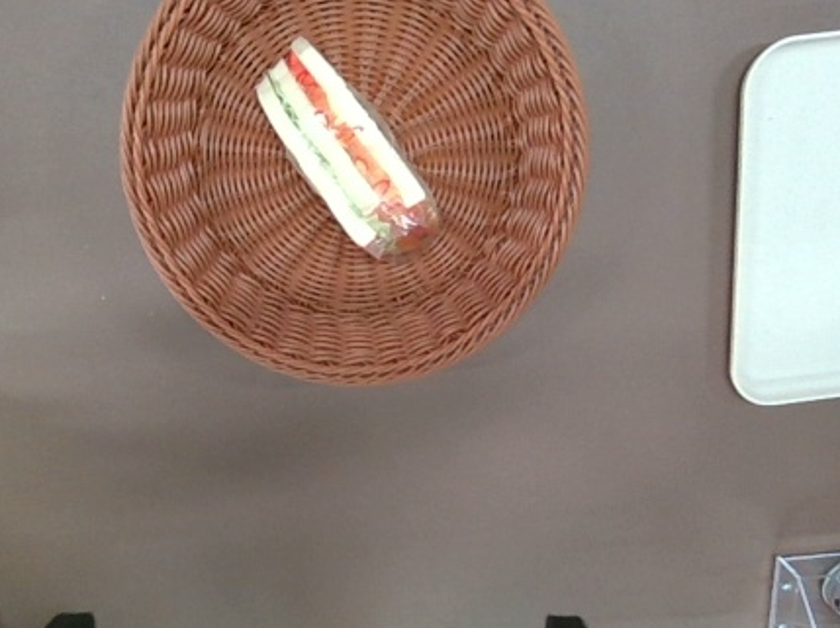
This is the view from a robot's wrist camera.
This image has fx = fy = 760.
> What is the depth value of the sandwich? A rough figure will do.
about 0.43 metres
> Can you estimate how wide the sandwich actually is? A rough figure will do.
about 0.05 metres
